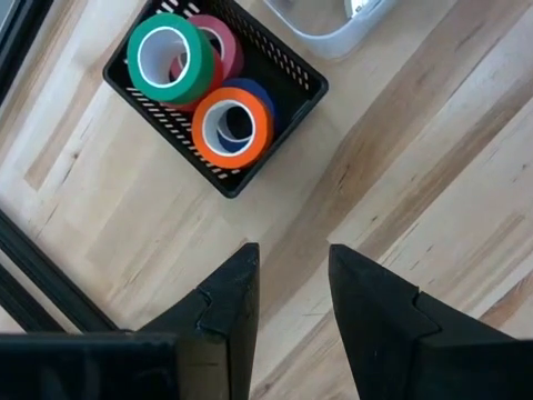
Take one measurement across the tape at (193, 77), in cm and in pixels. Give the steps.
Actual size ≈ 6.4 cm
Opposite edges: (131, 81), (209, 41)
Size in pixels = √((209 − 131)² + (81 − 41)²) = 88 px
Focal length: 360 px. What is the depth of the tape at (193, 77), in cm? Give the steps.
Distance = focal length × actual size / size in pixels = 360 × 6.4 / 88 = 26.2 cm
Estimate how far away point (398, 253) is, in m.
0.299
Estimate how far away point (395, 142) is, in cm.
29.1
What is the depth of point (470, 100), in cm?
27.3
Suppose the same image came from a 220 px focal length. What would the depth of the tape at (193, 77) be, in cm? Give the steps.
Distance = focal length × actual size / size in pixels = 220 × 6.4 / 88 = 16.0 cm
